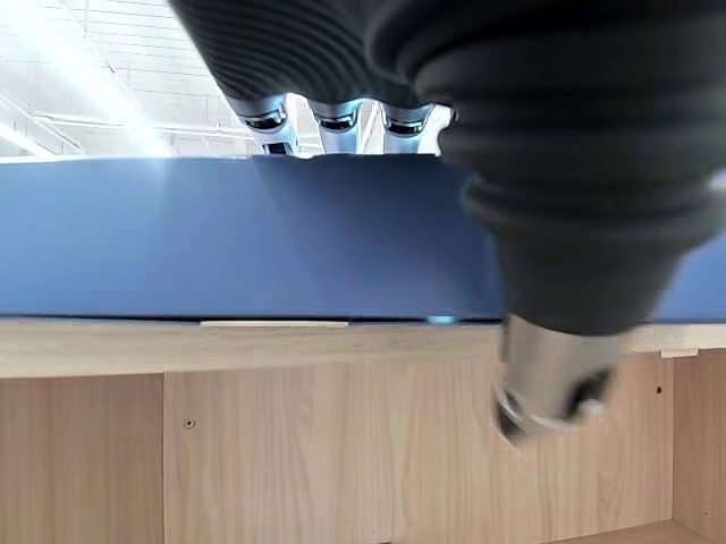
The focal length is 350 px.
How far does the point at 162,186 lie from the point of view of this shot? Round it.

10 cm

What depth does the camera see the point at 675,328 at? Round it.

16 cm

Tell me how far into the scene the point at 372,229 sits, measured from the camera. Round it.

10 cm

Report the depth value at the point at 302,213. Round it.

10 cm

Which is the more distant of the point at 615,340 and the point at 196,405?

The point at 196,405

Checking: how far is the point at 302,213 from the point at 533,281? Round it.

6 cm

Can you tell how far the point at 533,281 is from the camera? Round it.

7 cm

